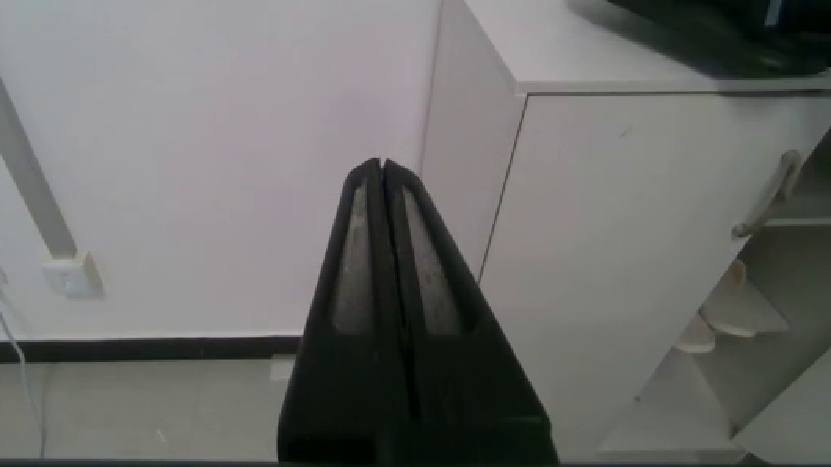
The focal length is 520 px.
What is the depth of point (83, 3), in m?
0.570
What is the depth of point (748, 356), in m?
0.743
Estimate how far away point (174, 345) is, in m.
0.975
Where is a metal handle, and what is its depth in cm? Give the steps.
Location: (789, 168)
Edge pixels: (746, 236), (800, 153)
Size in the image = √((800 − 746)² + (236 − 153)²) = 99 px
Real size ≈ 7.9 cm
Depth = focal length × real size / size in the image = 520 × 7.9 / 99 = 41.5 cm
